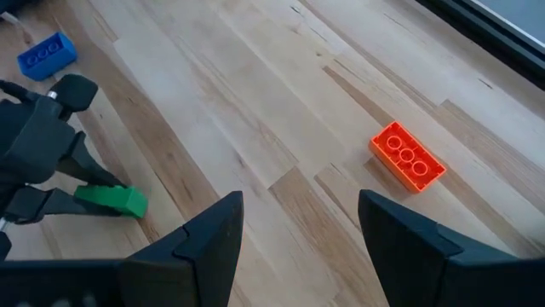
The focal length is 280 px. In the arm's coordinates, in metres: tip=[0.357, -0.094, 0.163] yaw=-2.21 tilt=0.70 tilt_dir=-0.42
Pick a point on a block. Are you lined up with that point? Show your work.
Block: pixel (417, 169)
Going straight down, the gripper lands at: (320, 229)
Offset right in the image ~ 0.094 m
Offset up in the image ~ 0.053 m
Image right, in the arm's axes = (cos(yaw), sin(yaw)) = (cos(-2.21), sin(-2.21)) = (-0.597, -0.803)
Image up, in the arm's axes = (-sin(yaw), cos(yaw)) = (0.803, -0.597)
Move = offset right * image right + offset up * image up = 0.094 * (-0.597, -0.803) + 0.053 * (0.803, -0.597) = (-0.014, -0.107) m
New position = tip + move = (0.357, -0.094) + (-0.014, -0.107) = (0.343, -0.201) m
Length of the move = sqrt((-0.014)**2 + (-0.107)**2) = 0.108 m
Lined up (within 0.02 m)? 0.108 >= 0.02, so no
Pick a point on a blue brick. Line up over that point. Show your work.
Blue brick: pixel (52, 55)
Going straight down, the gripper lands at: (320, 229)
Offset right in the image ~ -0.334 m
Offset up in the image ~ 0.219 m
Image right, in the arm's axes = (cos(yaw), sin(yaw)) = (cos(-2.21), sin(-2.21)) = (-0.597, -0.803)
Image up, in the arm's axes = (-sin(yaw), cos(yaw)) = (0.803, -0.597)
Move = offset right * image right + offset up * image up = -0.334 * (-0.597, -0.803) + 0.219 * (0.803, -0.597) = (0.375, 0.137) m
New position = tip + move = (0.357, -0.094) + (0.375, 0.137) = (0.732, 0.043) m
Length of the move = sqrt(0.375**2 + 0.137**2) = 0.399 m
Lined up before the move (within 0.02 m)? 0.399 >= 0.02, so no
